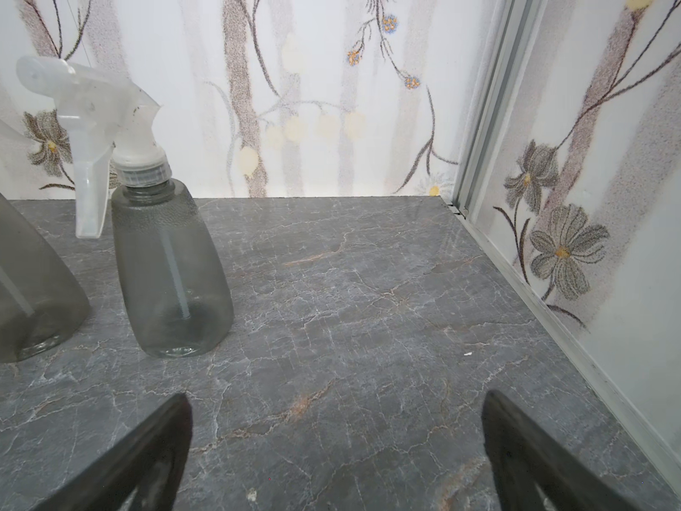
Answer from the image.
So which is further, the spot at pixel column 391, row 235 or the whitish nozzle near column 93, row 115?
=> That's the spot at pixel column 391, row 235.
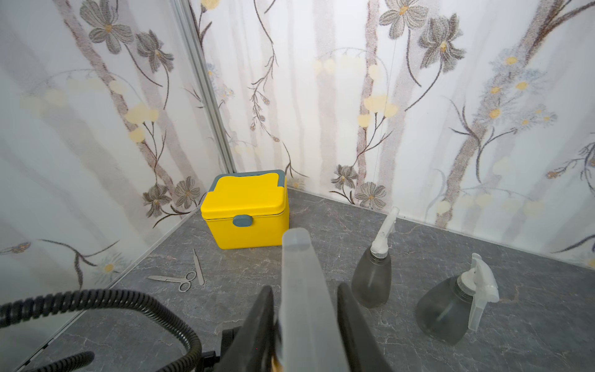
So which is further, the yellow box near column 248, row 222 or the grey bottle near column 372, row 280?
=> That's the yellow box.
